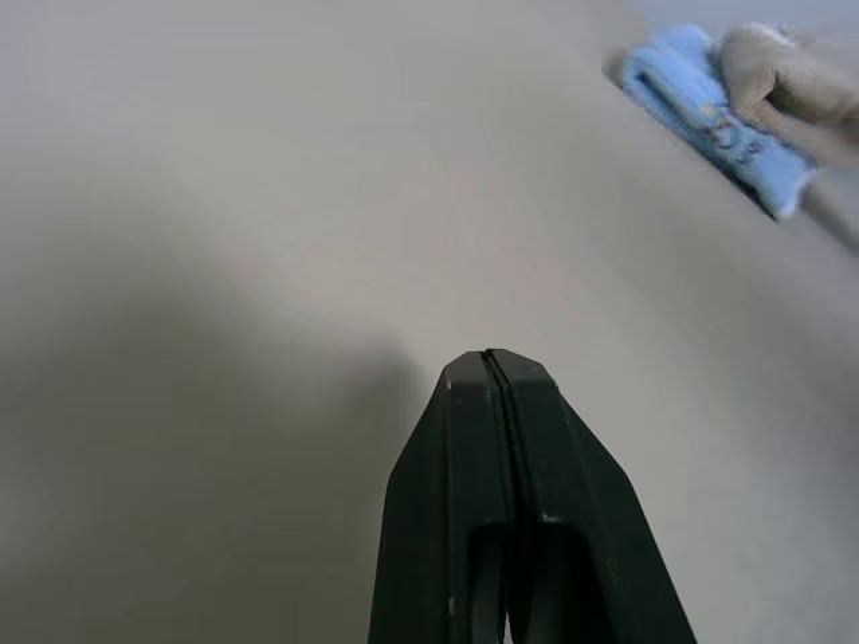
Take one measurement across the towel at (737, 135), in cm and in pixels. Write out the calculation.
True size ≈ 15.8 cm
Edges: (646, 44), (799, 197)
Apparent size = sqrt((799 - 646)^2 + (197 - 44)^2) = 216 px
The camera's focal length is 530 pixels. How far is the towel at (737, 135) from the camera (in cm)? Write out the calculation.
Distance from the camera = focal length * true size / apparent size = 530 * 15.8 / 216 = 38.8 cm
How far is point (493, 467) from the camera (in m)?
0.064
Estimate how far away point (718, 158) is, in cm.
39.0
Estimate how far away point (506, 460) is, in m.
0.066
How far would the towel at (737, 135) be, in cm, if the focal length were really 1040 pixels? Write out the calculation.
Distance from the camera = focal length * true size / apparent size = 1040 * 15.8 / 216 = 76.1 cm
